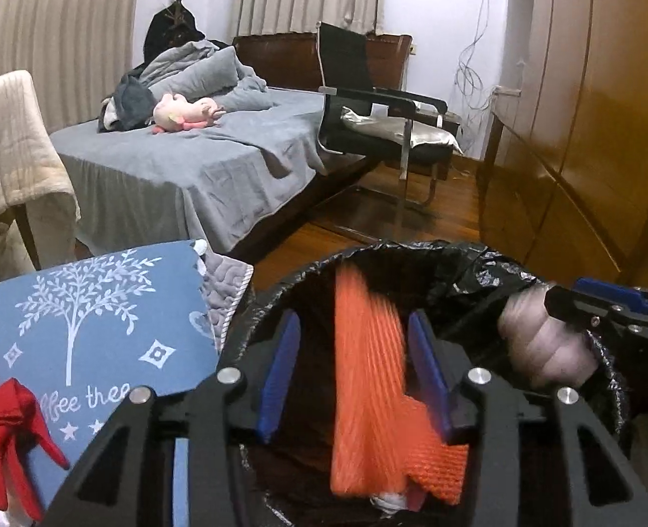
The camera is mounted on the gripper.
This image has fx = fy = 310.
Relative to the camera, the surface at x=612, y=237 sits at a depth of 0.9 feet.
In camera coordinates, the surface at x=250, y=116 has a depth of 4.0 feet.
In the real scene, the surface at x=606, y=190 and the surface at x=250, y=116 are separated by 4.3 feet, point to point.
